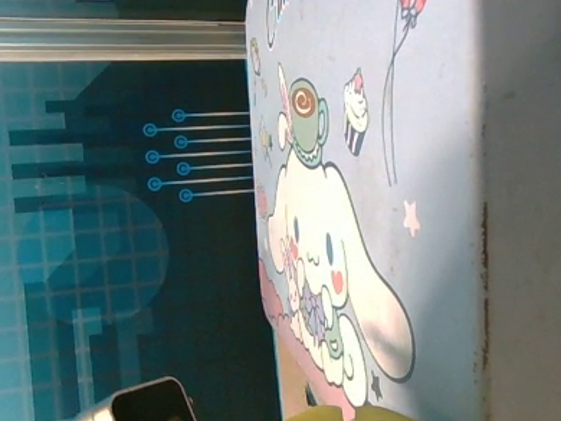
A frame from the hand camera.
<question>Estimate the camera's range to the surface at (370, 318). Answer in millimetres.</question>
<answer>110 mm</answer>
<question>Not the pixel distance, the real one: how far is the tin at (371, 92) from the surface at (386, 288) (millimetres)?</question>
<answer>35 mm</answer>
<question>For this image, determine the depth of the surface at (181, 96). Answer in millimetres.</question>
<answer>795 mm</answer>
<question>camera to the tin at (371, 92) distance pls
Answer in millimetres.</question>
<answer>99 mm</answer>
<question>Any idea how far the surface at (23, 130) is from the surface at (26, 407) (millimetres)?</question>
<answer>347 mm</answer>
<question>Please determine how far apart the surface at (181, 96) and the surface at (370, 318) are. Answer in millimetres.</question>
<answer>724 mm</answer>
